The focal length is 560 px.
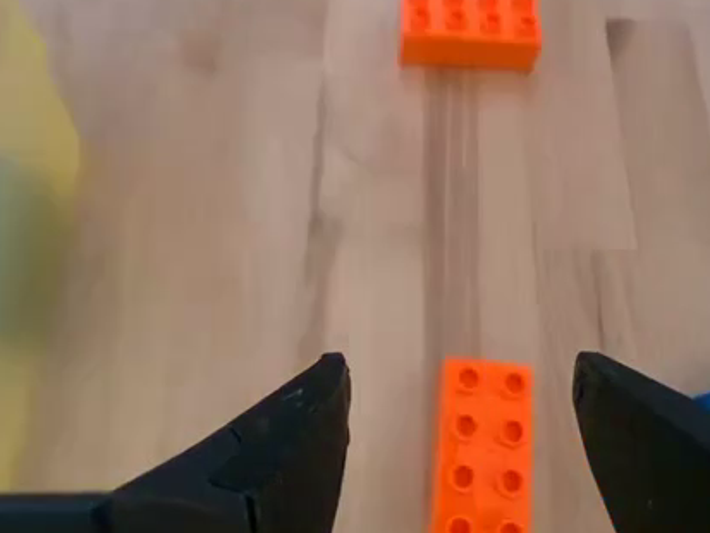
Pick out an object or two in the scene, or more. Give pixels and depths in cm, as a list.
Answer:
- studded orange block [482,456]: 17.4 cm

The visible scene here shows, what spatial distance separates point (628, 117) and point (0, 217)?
25.8 cm

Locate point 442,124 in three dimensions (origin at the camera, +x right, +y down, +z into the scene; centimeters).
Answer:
(3.9, -6.3, 24.6)

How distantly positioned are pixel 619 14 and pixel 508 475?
0.779ft

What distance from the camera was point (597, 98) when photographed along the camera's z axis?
256mm

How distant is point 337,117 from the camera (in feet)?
0.806

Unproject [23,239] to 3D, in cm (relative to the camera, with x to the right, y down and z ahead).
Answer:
(-11.8, -0.9, 21.1)

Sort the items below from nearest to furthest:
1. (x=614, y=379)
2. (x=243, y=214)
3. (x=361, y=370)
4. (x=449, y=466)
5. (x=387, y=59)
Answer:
(x=614, y=379) → (x=449, y=466) → (x=361, y=370) → (x=243, y=214) → (x=387, y=59)

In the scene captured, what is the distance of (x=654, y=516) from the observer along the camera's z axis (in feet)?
0.237

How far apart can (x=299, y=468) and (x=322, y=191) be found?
0.167m

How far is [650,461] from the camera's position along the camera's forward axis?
7.3 centimetres

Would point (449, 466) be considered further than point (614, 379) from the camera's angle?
Yes

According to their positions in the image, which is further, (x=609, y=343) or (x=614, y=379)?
(x=609, y=343)

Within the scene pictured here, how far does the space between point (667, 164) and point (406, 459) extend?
17.7 centimetres

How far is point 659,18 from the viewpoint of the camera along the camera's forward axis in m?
0.277

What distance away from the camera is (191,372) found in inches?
7.97

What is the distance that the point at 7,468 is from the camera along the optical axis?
189 mm

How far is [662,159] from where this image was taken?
244mm
